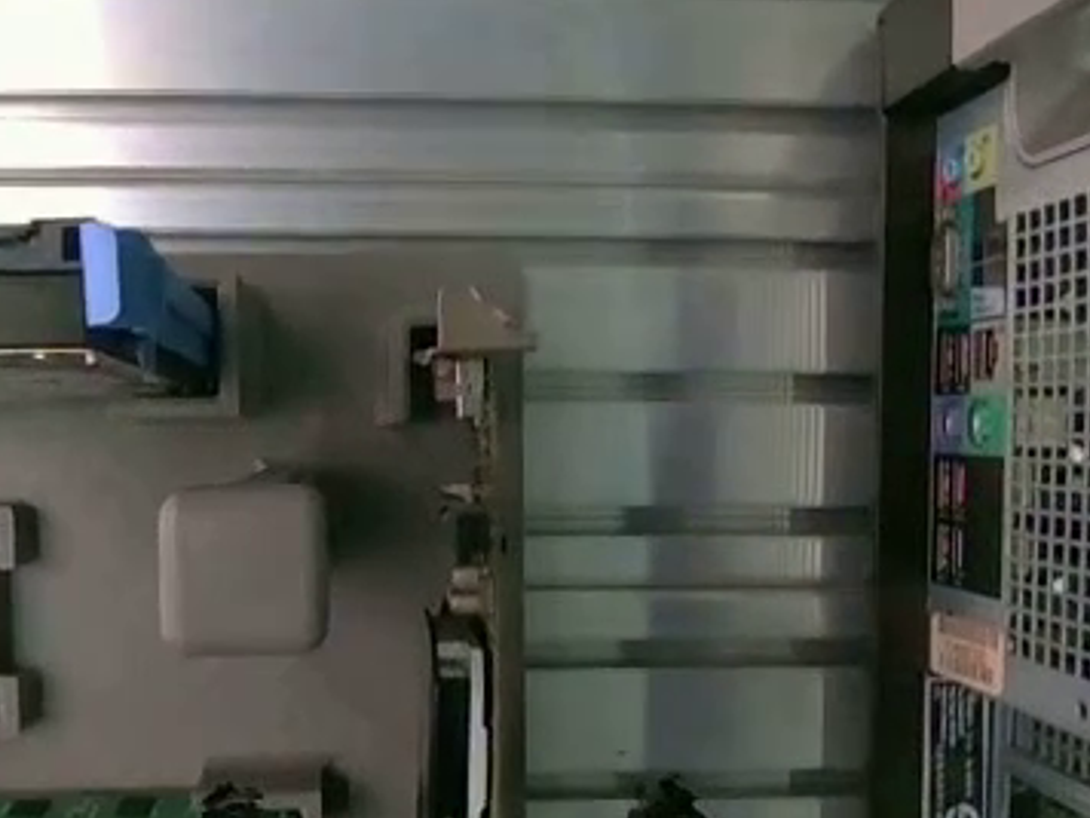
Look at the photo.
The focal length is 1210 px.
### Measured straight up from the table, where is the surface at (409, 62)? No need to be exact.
0.00 meters

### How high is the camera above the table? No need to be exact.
0.36 meters

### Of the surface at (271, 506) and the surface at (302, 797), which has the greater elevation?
the surface at (271, 506)

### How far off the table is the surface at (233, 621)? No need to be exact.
0.15 meters

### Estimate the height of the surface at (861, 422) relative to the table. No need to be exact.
0.00 meters

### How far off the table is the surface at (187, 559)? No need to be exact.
0.15 meters

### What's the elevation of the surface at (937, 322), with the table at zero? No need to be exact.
0.02 meters

